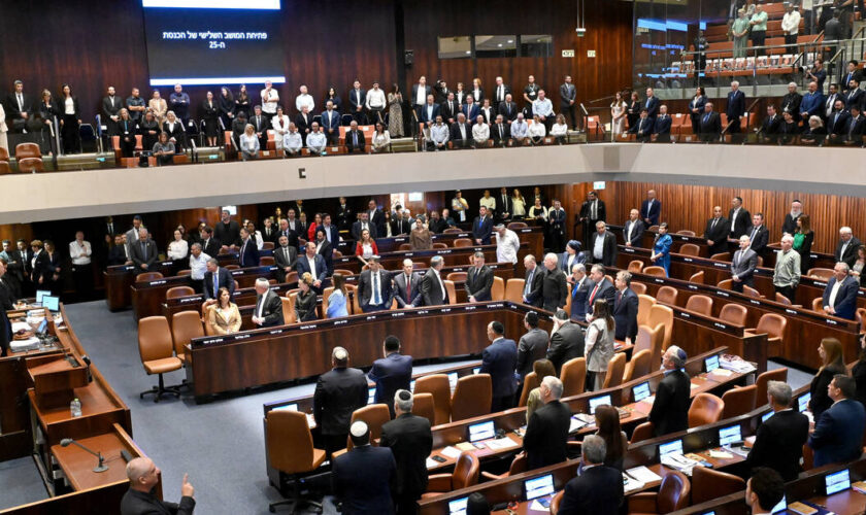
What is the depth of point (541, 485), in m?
5.637
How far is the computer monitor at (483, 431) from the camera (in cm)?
678.1
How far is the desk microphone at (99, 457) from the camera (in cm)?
614.1
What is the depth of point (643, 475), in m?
5.941
